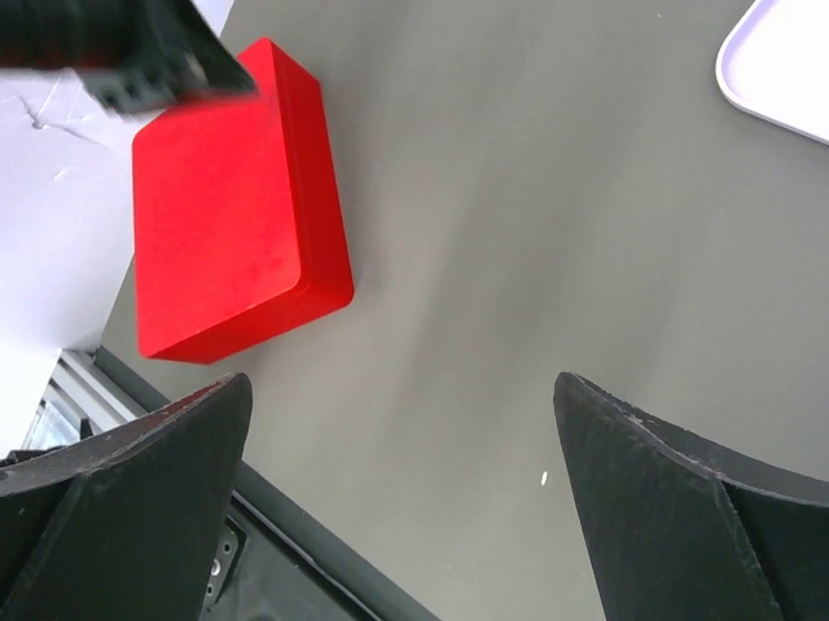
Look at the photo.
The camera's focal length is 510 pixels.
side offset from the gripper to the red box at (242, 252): left 13.4 cm
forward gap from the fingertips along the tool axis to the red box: 22.2 cm
